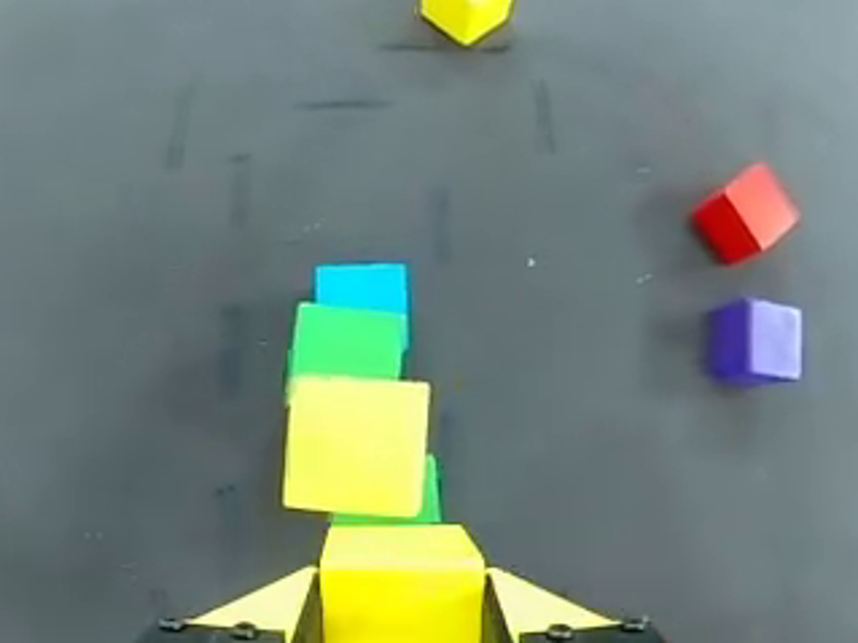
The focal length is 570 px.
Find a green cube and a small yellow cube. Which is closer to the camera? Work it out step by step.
Green cube: at (340, 343), depth ~ 15.8 cm
Small yellow cube: at (359, 431), depth ~ 12.6 cm
Depths: 12.6 < 15.8
Answer: small yellow cube
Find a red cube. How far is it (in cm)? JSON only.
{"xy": [746, 216], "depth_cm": 19.6}
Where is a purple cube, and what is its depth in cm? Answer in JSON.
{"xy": [754, 334], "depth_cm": 19.1}
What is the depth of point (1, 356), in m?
0.213
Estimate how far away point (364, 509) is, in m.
0.125
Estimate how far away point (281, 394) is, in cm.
21.5
